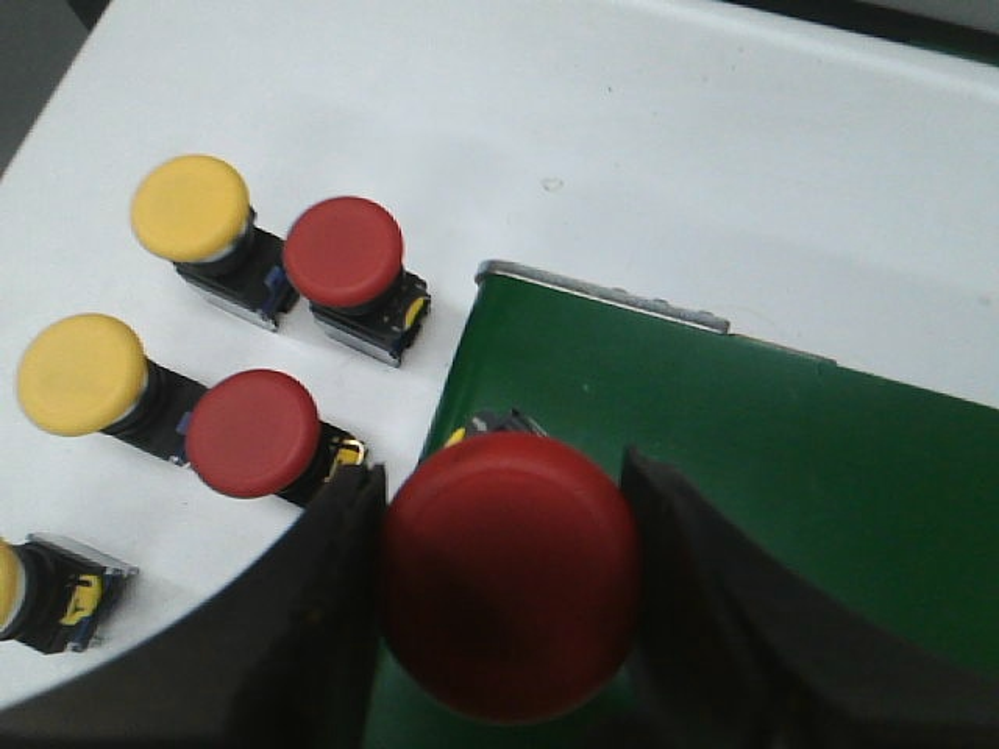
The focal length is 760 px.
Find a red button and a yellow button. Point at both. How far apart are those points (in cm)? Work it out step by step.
Red button: pixel (255, 425), depth ≈ 22.3 cm
Yellow button: pixel (192, 202), depth ≈ 24.7 cm
Offset in the image plane ≈ 7.4 cm
Depth offset = 24.7 - 22.3 = 2.4 cm
Straight-line distance = √(offset in the image plane² + depth offset²) = √(7.4² + 2.4²) = 7.8 cm
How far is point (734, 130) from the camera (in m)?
0.34
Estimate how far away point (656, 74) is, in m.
0.35
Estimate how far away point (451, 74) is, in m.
0.35
